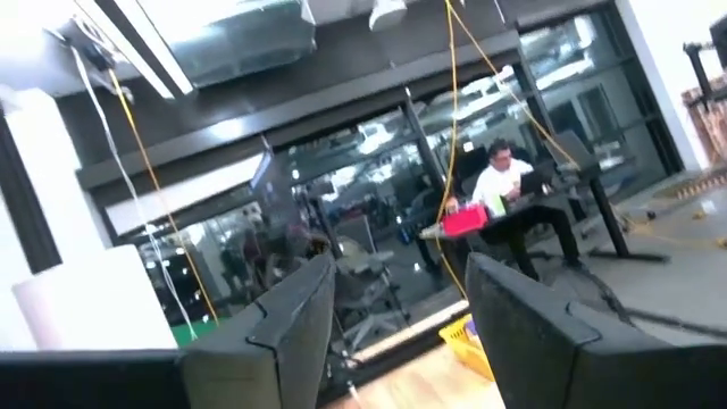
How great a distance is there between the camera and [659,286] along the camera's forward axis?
237.2 centimetres

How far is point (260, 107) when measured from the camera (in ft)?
11.908

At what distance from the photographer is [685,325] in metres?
1.894

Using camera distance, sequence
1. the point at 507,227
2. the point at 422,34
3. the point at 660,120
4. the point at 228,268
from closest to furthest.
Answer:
the point at 507,227 < the point at 228,268 < the point at 422,34 < the point at 660,120

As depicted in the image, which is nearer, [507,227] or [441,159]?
[507,227]

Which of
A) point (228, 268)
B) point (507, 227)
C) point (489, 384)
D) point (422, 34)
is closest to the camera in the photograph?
point (489, 384)

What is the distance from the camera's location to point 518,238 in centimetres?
327.0

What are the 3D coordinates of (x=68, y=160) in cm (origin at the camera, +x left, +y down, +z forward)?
(269.4, -39.4, 323.6)

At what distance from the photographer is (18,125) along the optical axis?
2.974 metres

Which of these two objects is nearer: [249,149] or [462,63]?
[249,149]

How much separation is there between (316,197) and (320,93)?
3.509ft

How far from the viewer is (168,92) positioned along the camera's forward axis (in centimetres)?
294.9

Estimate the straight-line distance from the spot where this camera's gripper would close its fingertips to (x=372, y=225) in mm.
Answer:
3920

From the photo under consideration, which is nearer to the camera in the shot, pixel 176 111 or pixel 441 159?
pixel 176 111

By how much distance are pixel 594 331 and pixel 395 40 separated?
425.9cm

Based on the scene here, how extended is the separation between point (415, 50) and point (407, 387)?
3.887 meters

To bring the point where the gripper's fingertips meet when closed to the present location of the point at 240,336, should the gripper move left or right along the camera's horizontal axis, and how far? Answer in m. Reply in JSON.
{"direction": "left", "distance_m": 0.032}

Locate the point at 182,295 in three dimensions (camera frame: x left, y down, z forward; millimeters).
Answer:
(1799, 872, 3486)

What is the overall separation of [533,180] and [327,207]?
6.768 feet

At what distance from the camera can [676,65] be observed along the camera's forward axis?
14.286 ft

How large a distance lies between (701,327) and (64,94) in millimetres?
4997

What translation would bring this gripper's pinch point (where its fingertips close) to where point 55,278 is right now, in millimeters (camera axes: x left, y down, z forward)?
(456, 86, 403)

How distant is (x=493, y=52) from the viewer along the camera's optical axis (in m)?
4.140

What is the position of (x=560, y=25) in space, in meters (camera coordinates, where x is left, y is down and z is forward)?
(-2.313, -2.180, 4.415)

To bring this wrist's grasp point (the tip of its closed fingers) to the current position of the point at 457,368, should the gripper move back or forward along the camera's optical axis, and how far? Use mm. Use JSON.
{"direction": "forward", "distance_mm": 545}

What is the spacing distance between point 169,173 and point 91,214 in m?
0.735

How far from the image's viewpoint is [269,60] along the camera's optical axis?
3.544 meters
